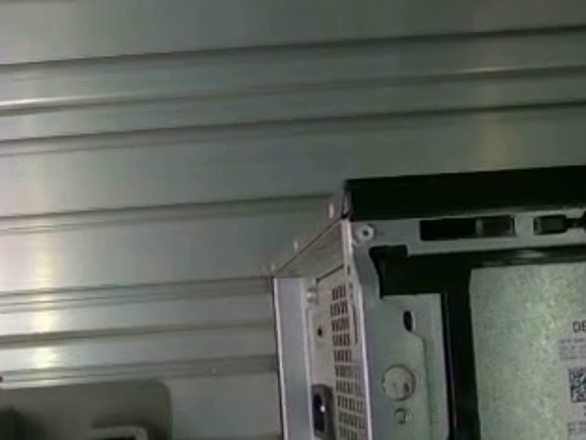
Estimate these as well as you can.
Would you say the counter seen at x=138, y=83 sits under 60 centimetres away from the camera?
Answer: yes
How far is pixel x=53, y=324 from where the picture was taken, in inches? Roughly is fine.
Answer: Close to 14 inches.
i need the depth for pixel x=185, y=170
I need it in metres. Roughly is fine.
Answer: I'd say 0.38 metres.
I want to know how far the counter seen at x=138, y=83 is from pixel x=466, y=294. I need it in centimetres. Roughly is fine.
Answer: Around 23 centimetres, point to point.
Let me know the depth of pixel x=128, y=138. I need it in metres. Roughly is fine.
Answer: About 0.38 metres.
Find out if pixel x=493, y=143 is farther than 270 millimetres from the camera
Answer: yes
